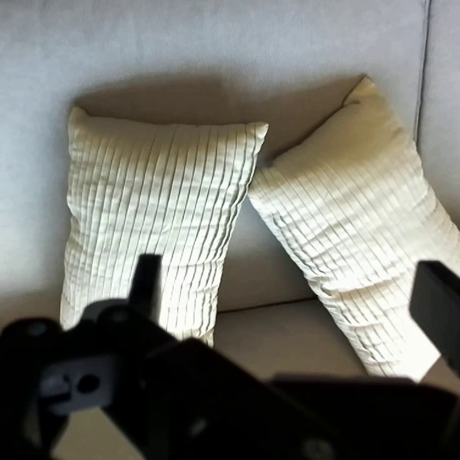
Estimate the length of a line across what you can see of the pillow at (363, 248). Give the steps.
Actual size ≈ 22.3 cm
Endpoints: (310, 285), (435, 198)
Size in pixels = √((435 − 310)² + (285 − 198)²) = 152 px
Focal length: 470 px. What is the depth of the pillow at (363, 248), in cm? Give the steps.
Distance from the camera = focal length × actual size / size in pixels = 470 × 22.3 / 152 = 69.0 cm
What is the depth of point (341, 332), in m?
0.832
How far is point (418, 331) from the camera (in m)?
0.695
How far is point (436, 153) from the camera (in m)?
0.795
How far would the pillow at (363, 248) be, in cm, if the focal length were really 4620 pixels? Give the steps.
Distance from the camera = focal length × actual size / size in pixels = 4620 × 22.3 / 152 = 677.8 cm
